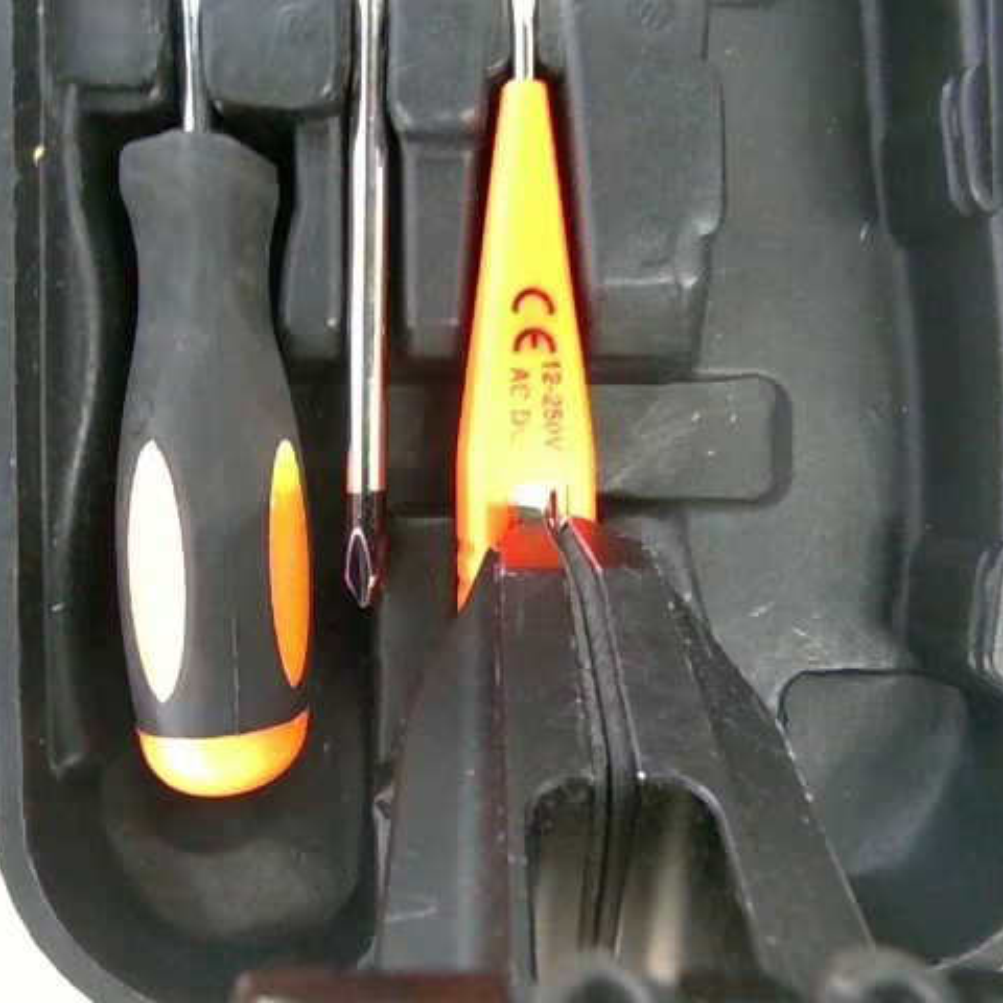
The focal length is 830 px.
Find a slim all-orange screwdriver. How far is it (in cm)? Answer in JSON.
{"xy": [531, 356], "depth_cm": 10.3}
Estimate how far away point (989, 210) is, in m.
0.10
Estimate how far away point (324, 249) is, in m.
0.10
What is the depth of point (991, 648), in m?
0.11
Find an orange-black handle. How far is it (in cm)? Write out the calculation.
Location: (207, 563)
Opposite edges: (120, 460), (301, 451)
Size in pixels = √((301 - 120)² + (460 - 451)²) = 181 px
Physical size ≈ 2.1 cm
Depth = focal length · physical size / size in pixels = 830 · 2.1 / 181 = 9.6 cm
